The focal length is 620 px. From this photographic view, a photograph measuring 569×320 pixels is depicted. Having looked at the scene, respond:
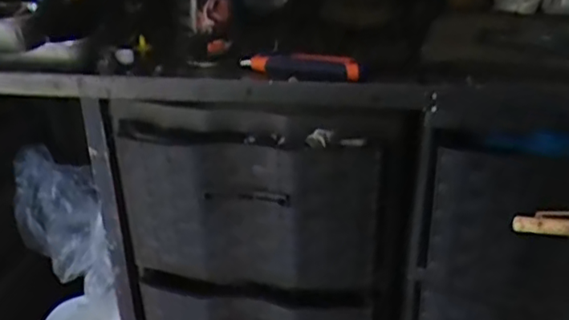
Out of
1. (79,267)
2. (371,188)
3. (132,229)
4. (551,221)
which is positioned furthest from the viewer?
(79,267)

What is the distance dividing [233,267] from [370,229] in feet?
0.561

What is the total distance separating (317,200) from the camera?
2.230 feet

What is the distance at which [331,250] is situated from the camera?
712 millimetres

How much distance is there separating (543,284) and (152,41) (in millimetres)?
572

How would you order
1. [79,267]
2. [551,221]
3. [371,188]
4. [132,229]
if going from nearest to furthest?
[551,221]
[371,188]
[132,229]
[79,267]

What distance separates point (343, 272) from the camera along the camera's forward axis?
72.5 cm

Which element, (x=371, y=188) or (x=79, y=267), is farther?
(x=79, y=267)

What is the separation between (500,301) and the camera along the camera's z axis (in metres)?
0.704

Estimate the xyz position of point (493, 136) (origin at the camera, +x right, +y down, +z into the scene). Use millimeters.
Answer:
(221, -25, 650)

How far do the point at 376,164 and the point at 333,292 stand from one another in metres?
0.179

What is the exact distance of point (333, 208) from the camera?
2.251 feet

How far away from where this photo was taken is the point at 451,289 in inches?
27.97

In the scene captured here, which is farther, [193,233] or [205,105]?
[193,233]

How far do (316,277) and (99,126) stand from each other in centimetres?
31.1

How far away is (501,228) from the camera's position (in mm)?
629

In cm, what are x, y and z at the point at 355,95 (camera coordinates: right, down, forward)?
(7.1, -6.5, 61.6)

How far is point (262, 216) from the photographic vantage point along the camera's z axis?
2.293 ft

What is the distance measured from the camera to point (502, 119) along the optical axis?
65.0 cm

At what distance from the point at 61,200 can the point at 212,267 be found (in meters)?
0.419

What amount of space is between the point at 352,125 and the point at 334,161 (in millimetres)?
43

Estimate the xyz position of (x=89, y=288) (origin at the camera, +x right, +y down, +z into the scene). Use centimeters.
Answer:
(-32.4, 21.3, 102.3)

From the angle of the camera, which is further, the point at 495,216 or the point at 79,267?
the point at 79,267
